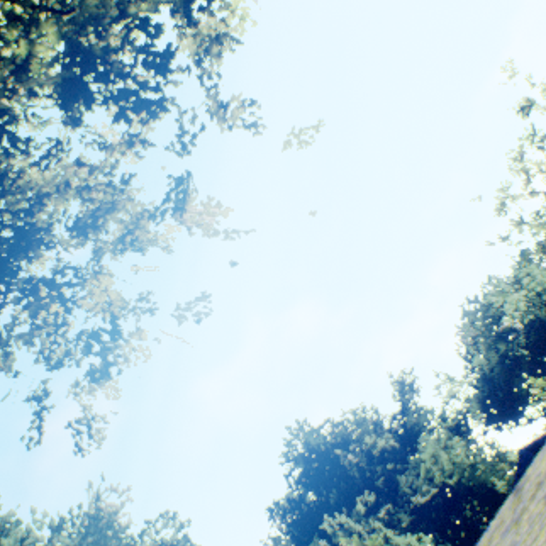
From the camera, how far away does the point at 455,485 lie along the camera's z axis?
45.3 meters

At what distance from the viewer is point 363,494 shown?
51.3m

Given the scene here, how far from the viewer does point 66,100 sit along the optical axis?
19.8ft

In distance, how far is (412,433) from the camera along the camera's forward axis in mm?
56221

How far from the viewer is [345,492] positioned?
4986 centimetres

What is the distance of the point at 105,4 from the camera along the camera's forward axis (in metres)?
5.25

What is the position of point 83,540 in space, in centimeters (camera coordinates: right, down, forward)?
(-1405, 1980, 3853)

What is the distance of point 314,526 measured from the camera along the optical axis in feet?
171

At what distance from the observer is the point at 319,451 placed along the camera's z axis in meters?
55.8

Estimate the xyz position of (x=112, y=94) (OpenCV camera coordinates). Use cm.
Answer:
(-183, -200, 614)

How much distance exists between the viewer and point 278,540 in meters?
61.1

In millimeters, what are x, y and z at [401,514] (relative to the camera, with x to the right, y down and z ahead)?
(11098, 21357, 47325)
